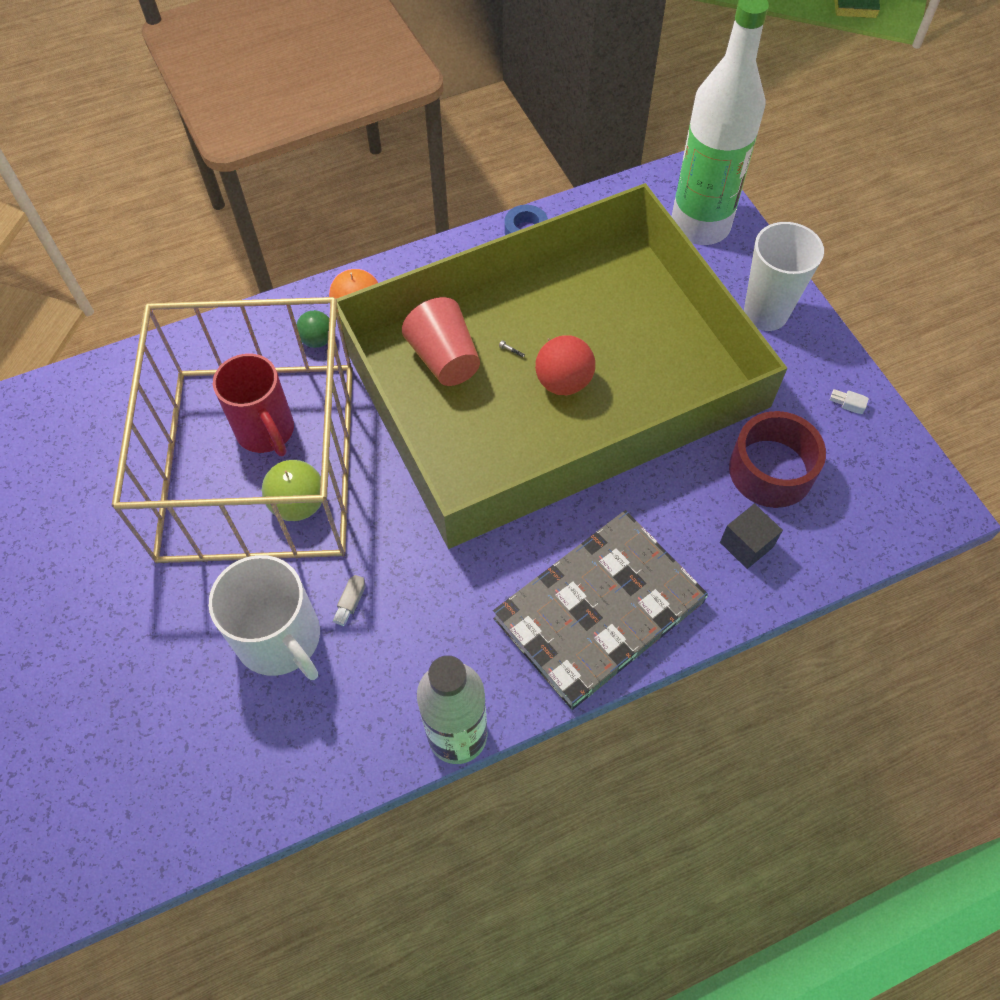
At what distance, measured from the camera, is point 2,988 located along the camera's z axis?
4.823 feet

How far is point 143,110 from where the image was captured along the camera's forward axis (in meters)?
2.354

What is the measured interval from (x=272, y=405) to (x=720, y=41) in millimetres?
1928

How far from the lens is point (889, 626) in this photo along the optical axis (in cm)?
172.8

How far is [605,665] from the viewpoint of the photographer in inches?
37.41

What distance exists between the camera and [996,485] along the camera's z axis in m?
1.859

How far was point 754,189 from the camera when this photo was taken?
2220 mm

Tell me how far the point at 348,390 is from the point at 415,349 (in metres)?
0.090

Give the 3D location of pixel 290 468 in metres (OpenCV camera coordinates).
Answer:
(-0.215, -0.032, 1.015)

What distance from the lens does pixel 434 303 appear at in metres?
1.095

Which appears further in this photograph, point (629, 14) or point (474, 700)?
point (629, 14)

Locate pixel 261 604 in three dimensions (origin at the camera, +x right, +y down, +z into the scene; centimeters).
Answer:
(-24.1, 10.6, 100.2)

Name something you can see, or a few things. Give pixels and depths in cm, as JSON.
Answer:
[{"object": "cup", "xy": [775, 284], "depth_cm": 108.4}, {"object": "bottle", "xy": [722, 134], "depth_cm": 107.9}]

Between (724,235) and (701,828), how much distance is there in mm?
917

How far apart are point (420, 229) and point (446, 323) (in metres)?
1.161

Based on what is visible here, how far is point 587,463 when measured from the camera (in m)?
1.017

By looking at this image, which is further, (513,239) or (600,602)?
(513,239)

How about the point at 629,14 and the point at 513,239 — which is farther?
the point at 629,14
